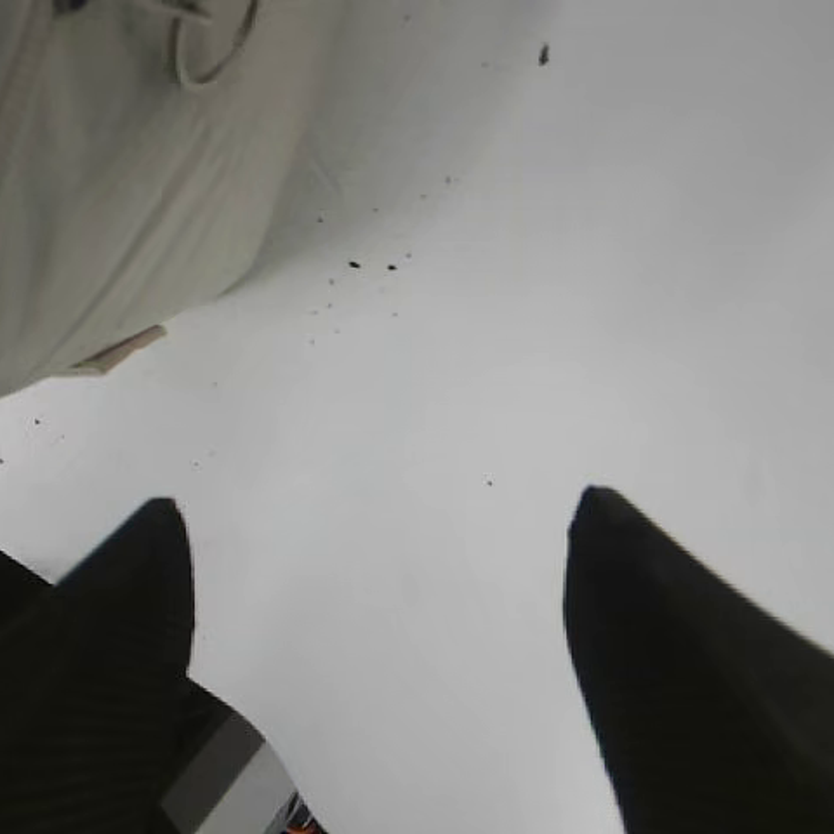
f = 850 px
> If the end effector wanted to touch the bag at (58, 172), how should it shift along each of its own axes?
5.4 centimeters to the left, 4.6 centimeters up, 5.1 centimeters forward
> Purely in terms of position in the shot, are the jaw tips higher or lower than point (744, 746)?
higher
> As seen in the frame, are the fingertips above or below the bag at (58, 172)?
below
